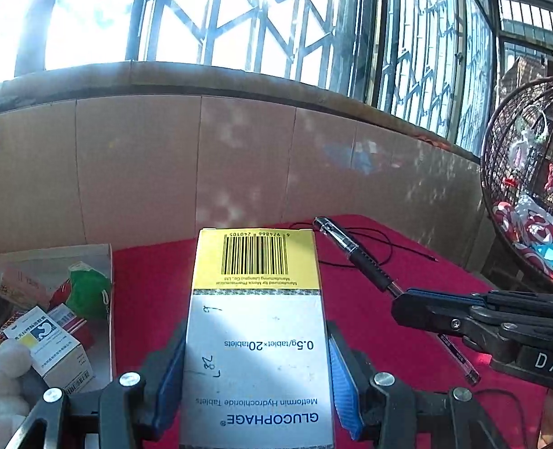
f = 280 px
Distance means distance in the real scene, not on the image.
Question: I'd like to know the distance between the spot at pixel (351, 116) and the spot at pixel (99, 361). Tell me briefly.
Answer: Around 29.0in, point to point.

Question: Where along the depth axis is the spot at pixel (470, 102), counting from the camera? Tell me briefly.
Answer: Approximately 59.7in.

Question: How much extra depth does the spot at pixel (351, 116) have over the spot at pixel (279, 177)? Answer in a sentence.
Answer: That's about 4.8in.

Question: For the log: distance between the spot at pixel (470, 102) and the spot at pixel (473, 358)? Tell me briefly.
Answer: Approximately 79.0in.

